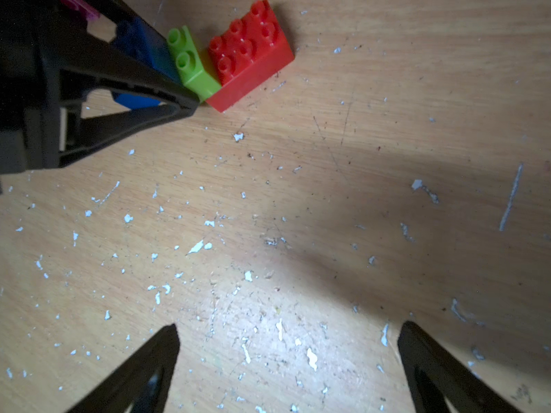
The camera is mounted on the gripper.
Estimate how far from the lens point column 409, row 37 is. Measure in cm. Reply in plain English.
The depth of point column 409, row 37 is 13.1 centimetres.
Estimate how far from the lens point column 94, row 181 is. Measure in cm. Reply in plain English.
The depth of point column 94, row 181 is 21.6 centimetres.
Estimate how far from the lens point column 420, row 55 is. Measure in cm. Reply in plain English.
The depth of point column 420, row 55 is 12.9 centimetres.
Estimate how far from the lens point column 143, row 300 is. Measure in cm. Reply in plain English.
The depth of point column 143, row 300 is 18.9 centimetres.
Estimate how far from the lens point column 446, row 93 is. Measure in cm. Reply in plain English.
The depth of point column 446, row 93 is 12.4 centimetres.
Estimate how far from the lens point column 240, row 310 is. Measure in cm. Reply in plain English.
The depth of point column 240, row 310 is 15.9 centimetres.
